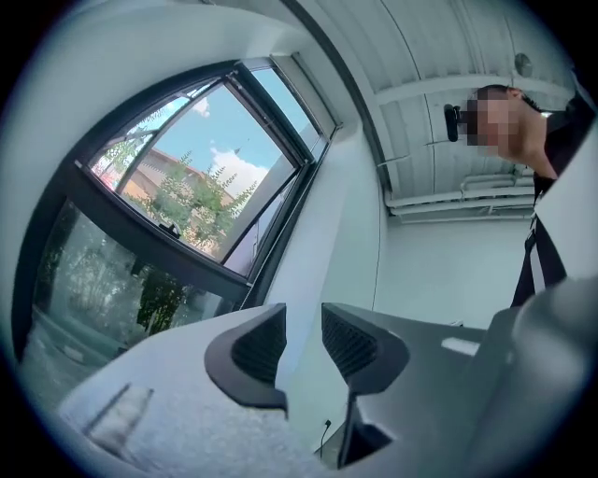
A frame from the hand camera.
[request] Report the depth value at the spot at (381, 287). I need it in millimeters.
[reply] 1278 mm
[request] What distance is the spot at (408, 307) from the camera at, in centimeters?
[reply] 126.4 cm
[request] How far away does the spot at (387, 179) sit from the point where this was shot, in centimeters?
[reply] 160.7 cm
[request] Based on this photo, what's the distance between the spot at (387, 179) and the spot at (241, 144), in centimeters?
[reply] 183.0 cm
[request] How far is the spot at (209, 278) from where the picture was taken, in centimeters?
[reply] 39.4 cm
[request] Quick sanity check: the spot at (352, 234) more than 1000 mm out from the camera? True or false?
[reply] False
